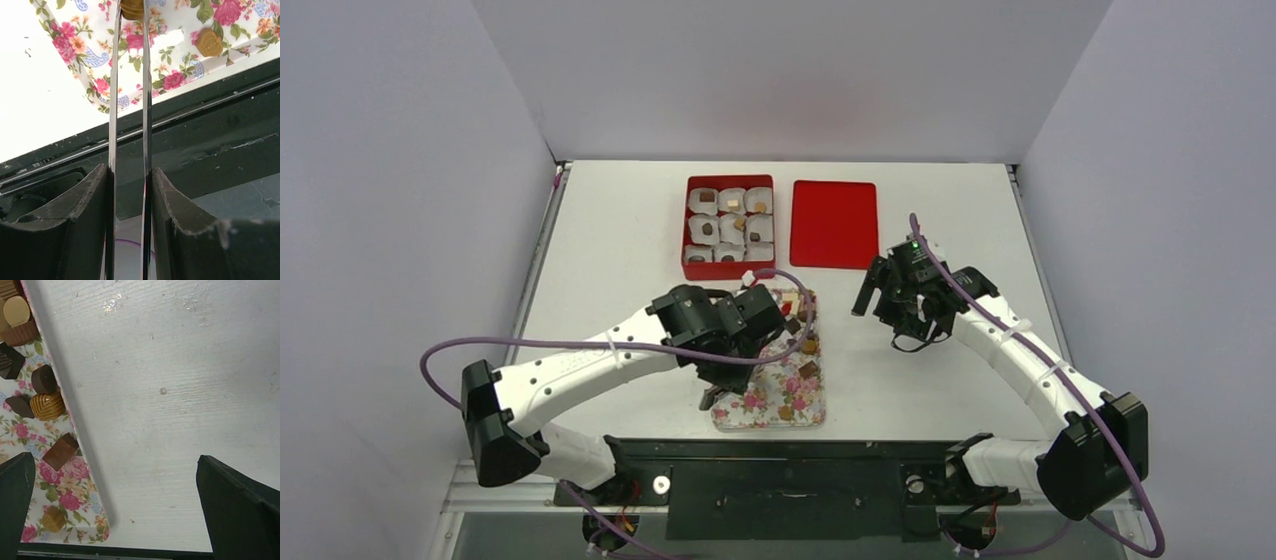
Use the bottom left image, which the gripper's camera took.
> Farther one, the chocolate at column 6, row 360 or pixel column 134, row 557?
pixel column 134, row 557
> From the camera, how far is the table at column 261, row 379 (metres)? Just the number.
0.238
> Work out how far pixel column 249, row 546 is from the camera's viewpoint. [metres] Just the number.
0.091
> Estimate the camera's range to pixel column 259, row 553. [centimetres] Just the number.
8.4
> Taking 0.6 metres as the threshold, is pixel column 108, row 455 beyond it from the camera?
no
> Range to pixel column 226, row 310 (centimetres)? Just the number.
22.6
